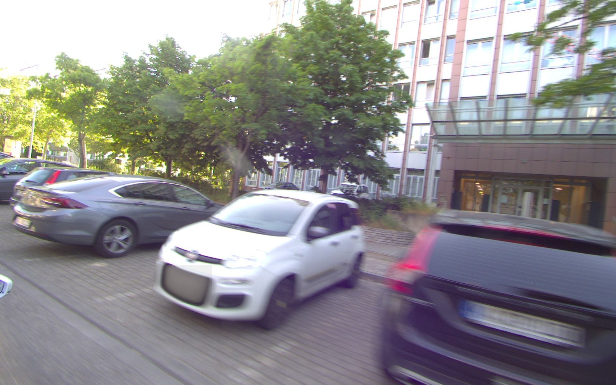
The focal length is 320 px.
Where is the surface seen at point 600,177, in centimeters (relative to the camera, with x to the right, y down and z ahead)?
(1415, -111, 1538)

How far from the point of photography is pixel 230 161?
48.8 ft

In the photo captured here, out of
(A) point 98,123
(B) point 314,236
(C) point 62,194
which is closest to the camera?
(B) point 314,236

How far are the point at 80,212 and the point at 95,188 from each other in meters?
0.53

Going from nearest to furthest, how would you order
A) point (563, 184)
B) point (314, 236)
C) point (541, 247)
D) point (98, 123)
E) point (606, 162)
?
point (541, 247) → point (314, 236) → point (606, 162) → point (98, 123) → point (563, 184)

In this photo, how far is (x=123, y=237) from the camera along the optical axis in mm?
5684

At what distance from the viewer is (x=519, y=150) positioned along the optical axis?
1717 cm

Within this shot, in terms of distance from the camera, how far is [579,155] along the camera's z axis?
1585cm

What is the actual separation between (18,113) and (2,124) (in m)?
2.24

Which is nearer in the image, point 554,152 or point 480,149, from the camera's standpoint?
point 554,152

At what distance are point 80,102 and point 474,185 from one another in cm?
2775

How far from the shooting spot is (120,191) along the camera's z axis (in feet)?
18.9

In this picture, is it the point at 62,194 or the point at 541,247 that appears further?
the point at 62,194

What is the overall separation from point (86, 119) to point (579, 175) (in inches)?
1020

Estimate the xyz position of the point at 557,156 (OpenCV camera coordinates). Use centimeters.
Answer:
(1275, -221, 1630)

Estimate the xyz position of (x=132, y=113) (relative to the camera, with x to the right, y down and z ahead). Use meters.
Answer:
(-10.64, -5.07, 19.07)

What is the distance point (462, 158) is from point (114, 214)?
18236 mm

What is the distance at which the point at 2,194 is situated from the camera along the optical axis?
1011 cm

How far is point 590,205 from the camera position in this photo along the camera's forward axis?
16.4 metres

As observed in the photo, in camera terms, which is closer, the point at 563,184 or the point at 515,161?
the point at 515,161

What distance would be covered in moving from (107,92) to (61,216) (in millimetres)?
17846

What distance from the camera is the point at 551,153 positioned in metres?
16.4

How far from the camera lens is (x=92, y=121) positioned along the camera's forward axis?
57.9 feet
